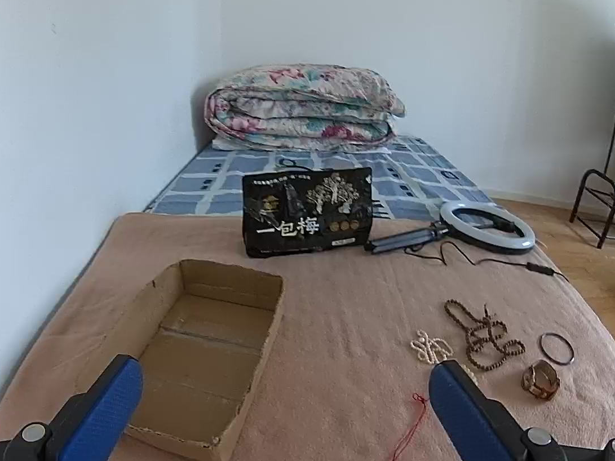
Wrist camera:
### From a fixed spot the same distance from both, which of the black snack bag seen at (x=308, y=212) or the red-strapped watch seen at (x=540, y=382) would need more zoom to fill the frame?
The red-strapped watch

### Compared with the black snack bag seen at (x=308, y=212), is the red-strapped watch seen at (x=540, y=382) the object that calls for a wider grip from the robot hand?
No

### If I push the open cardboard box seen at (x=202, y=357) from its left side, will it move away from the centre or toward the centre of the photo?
Toward the centre

